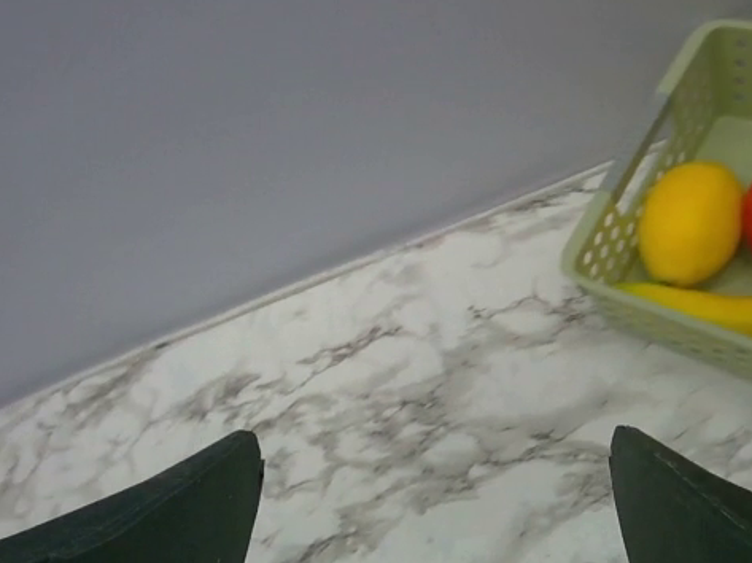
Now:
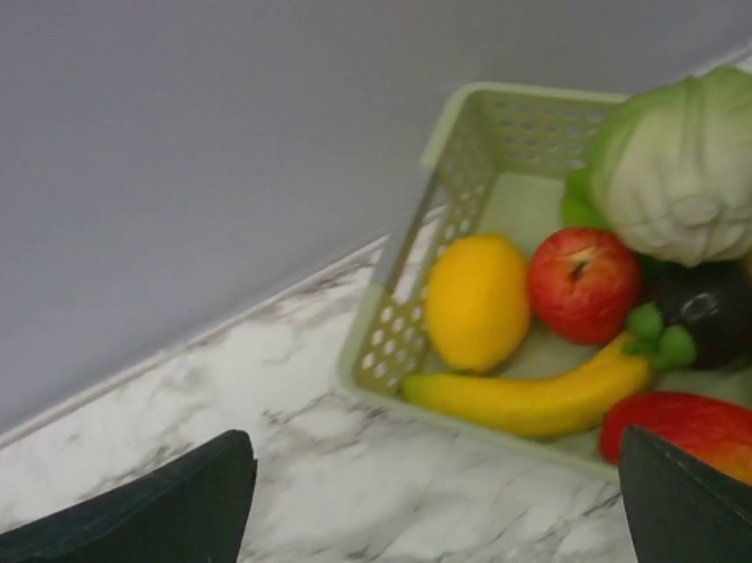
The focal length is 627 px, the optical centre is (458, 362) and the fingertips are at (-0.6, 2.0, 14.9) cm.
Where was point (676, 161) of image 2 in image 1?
out of view
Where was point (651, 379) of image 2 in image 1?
out of view
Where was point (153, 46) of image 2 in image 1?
out of view
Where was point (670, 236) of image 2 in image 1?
out of view
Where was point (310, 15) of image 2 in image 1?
out of view
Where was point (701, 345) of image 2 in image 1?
out of view
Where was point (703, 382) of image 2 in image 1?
out of view
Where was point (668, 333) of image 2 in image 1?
out of view
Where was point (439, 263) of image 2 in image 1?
[658, 185]
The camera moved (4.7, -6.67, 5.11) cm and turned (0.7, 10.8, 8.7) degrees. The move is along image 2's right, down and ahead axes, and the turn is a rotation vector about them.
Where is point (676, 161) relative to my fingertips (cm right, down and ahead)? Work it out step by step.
Same point in image 1: out of view, so can't triangulate
Depth by eye ≈ 27.2 cm
Right of the camera = (x - centre x) · depth / focal length = (676 - 458) · 27.2 / 627 = 9.5 cm
Down from the camera = (y - centre y) · depth / focal length = (161 - 362) · 27.2 / 627 = -8.7 cm
From the fingertips = (right, down, depth) - fingertips = (9.5, -8.7, 27.2) - (-0.6, 2.0, 14.9) = (10.1, -10.7, 12.3) cm
Would closing now pinch that exact spot? no
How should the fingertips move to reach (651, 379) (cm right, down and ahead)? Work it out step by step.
Same point in image 1: out of view, so can't triangulate
Depth by eye ≈ 35.1 cm
Right of the camera = (x - centre x) · depth / focal length = (651 - 458) · 35.1 / 627 = 10.8 cm
Down from the camera = (y - centre y) · depth / focal length = (379 - 362) · 35.1 / 627 = 1.0 cm
From the fingertips = (right, down, depth) - fingertips = (10.8, 1.0, 35.1) - (-0.6, 2.0, 14.9) = (11.4, -1.0, 20.2) cm
Would closing now pinch that exact spot? no
